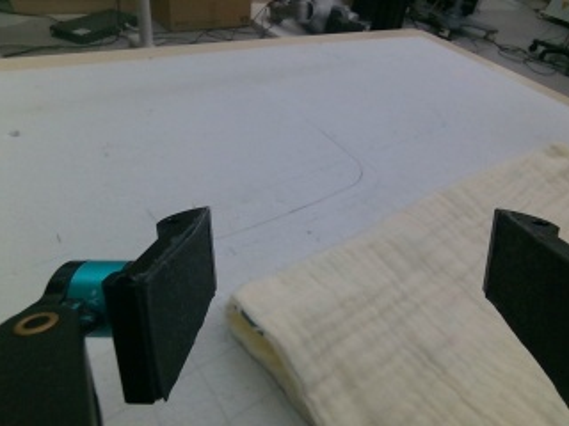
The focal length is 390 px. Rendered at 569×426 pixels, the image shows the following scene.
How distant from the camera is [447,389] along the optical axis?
6.13 inches

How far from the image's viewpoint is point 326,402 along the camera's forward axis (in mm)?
148

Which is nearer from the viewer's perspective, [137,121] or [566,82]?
[137,121]

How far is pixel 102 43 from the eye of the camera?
1.940 m

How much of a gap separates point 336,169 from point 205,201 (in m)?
0.094

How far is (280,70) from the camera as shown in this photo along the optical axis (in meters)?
0.382

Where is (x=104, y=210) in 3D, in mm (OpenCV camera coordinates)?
(-95, -1, 211)

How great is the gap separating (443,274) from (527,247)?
0.423ft

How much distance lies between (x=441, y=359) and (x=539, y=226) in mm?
102

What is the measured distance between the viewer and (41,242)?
0.191 metres

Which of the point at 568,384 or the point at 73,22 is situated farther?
the point at 73,22

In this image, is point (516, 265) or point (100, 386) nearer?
point (516, 265)

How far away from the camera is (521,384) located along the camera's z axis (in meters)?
0.161

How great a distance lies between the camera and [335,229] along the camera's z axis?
220mm

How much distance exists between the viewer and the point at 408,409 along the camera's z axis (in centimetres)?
14.9

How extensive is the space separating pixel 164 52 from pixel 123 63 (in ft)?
0.153

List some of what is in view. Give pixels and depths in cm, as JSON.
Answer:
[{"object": "cloth", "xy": [399, 327], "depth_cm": 17.6}]

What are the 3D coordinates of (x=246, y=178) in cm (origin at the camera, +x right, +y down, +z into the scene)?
(-2.3, -2.2, 24.6)
